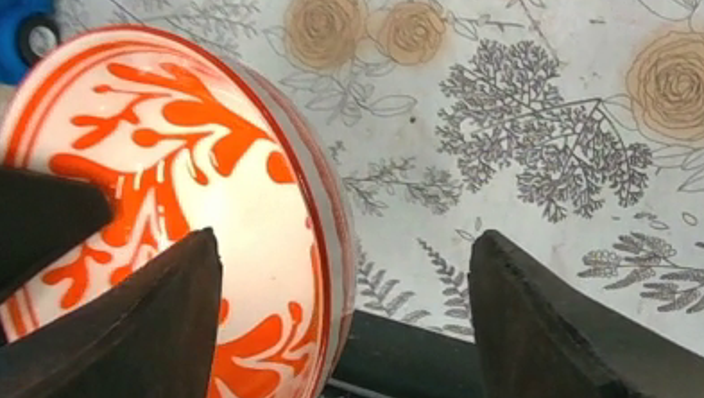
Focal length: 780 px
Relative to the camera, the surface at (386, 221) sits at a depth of 31.6 cm.
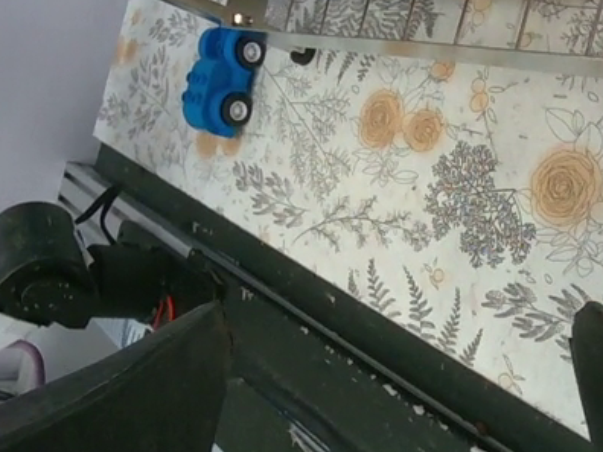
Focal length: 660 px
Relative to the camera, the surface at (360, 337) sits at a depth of 42.1 cm.
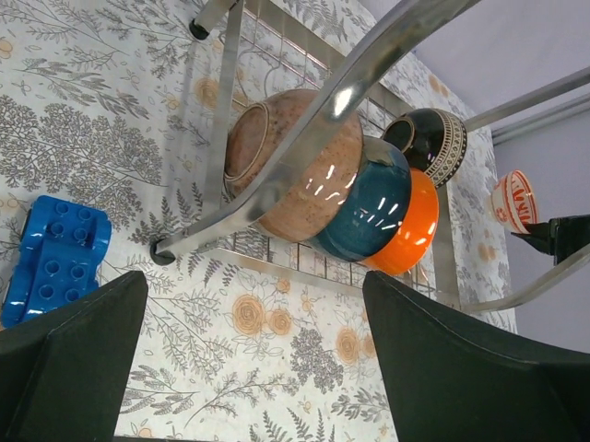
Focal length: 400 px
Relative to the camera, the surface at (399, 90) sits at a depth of 73.2 cm.
